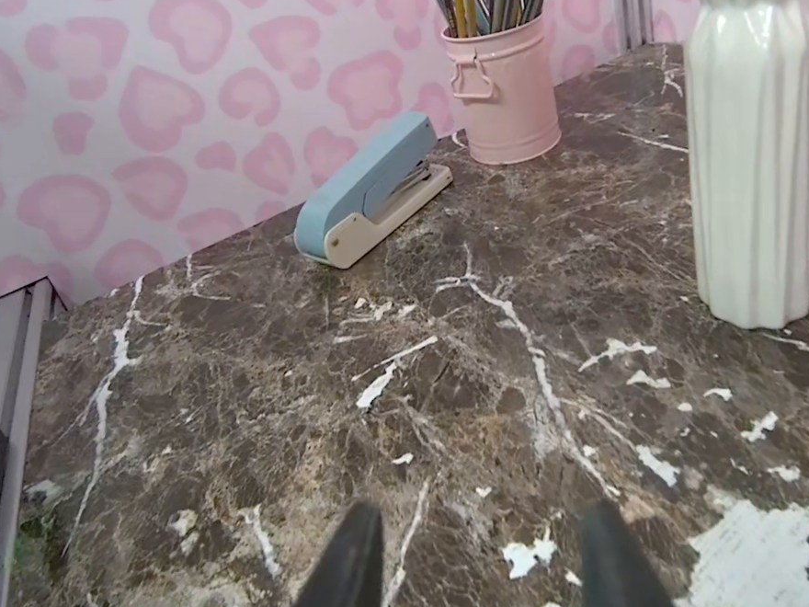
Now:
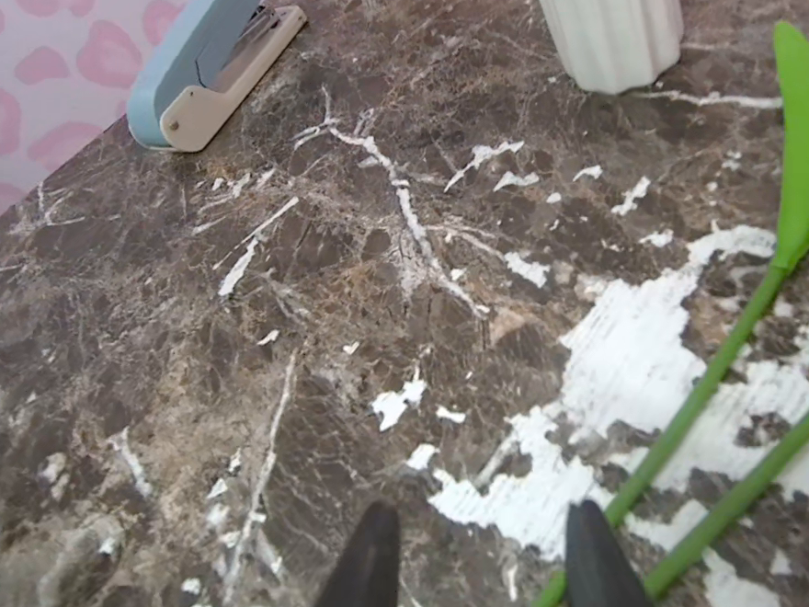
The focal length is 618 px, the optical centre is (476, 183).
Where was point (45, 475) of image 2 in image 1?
[175, 527]
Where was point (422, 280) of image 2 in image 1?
[555, 448]
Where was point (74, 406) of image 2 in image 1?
[209, 470]
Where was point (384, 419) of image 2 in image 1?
[514, 568]
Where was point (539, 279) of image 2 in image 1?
[669, 478]
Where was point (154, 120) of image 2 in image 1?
[321, 234]
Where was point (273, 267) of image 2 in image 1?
[410, 394]
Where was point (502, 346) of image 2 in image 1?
[632, 531]
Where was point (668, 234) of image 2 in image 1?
[796, 472]
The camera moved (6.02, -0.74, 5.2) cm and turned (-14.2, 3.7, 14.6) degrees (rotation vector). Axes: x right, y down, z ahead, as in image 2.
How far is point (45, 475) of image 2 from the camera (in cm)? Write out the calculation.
In image 1: (175, 527)
Lens distortion: small, but non-square pixels can throw off triangulation
Depth by eye ≈ 27.8 cm
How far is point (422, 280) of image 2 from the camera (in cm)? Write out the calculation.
In image 1: (555, 448)
Lens distortion: small, but non-square pixels can throw off triangulation
Depth by eye ≈ 26.4 cm
